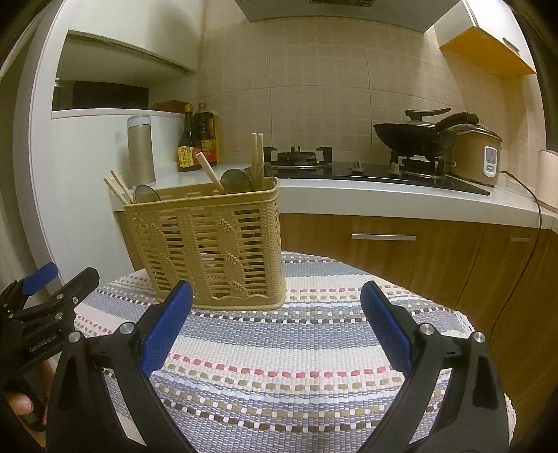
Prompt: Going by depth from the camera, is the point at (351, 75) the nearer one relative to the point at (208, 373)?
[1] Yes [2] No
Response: [2] No

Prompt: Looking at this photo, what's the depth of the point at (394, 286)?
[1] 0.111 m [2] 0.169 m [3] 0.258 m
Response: [3] 0.258 m

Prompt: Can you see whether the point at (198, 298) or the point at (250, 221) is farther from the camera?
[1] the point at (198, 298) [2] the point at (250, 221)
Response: [1] the point at (198, 298)

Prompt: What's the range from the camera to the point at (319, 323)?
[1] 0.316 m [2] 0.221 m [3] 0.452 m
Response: [2] 0.221 m

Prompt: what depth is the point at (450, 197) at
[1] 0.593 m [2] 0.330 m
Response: [2] 0.330 m

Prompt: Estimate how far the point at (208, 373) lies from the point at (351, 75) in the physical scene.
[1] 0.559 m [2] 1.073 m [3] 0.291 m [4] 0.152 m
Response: [2] 1.073 m

